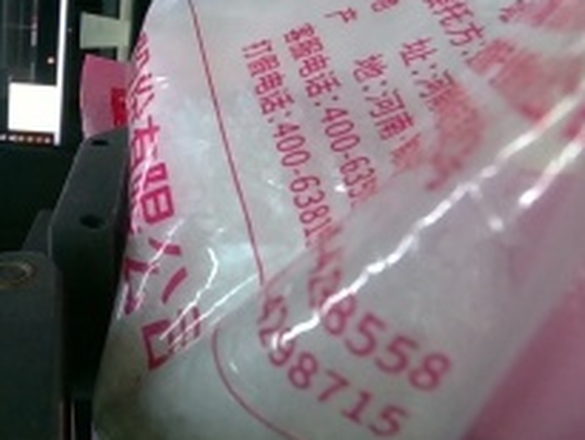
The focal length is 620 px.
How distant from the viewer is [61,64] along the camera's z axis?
1.77m

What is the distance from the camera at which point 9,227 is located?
1981mm

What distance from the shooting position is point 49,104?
179.6cm

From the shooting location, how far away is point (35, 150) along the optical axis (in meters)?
1.86

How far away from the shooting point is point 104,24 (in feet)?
4.47
